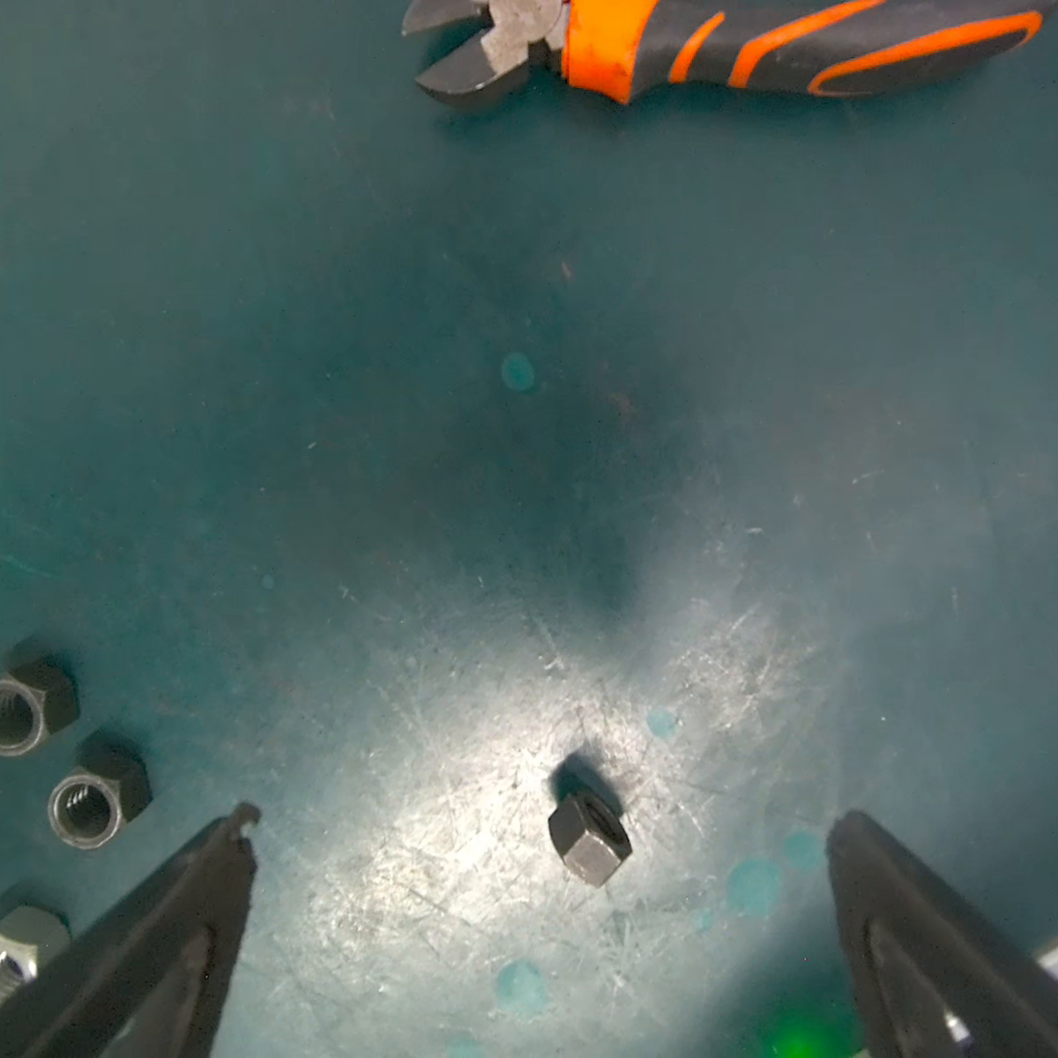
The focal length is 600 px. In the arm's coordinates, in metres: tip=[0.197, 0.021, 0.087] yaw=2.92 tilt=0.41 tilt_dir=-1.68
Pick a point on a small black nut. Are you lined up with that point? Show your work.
Small black nut: pixel (590, 840)
Going straight down, the gripper lands at: (546, 679)
Offset right in the picture ≈ 0.013 m
Offset up in the picture ≈ -0.033 m
Picture right, in the arm's axes = (cos(yaw), sin(yaw)) = (cos(2.92), sin(2.92)) = (-0.976, 0.220)
Picture up, in the arm's axes = (-sin(yaw), cos(yaw)) = (-0.220, -0.976)
Move = offset right * picture right + offset up * picture up = 0.013 * (-0.976, 0.220) + (-0.033) * (-0.220, -0.976) = (-0.005, 0.035) m
Goal = tip + move = (0.197, 0.021) + (-0.005, 0.035) = (0.192, 0.056) m
Length of the move = sqrt((-0.005)^2 + 0.035^2) = 0.035 m
Lined up (within 0.02 m)? 0.035 >= 0.02, so no
